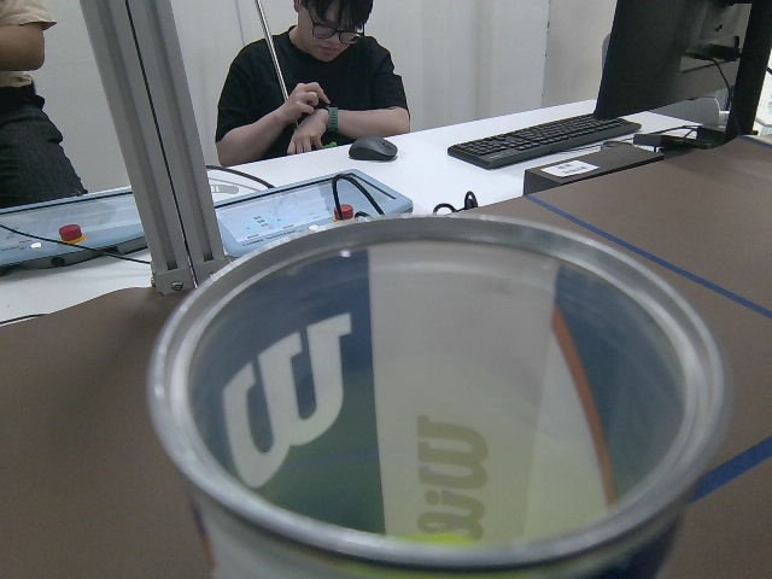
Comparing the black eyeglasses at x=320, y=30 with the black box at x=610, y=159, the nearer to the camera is the black box.
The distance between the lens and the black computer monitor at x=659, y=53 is 33.7 inches.
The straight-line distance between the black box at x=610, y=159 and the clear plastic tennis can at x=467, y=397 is 33.3 inches.
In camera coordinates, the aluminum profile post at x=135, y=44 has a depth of 16.3 inches.
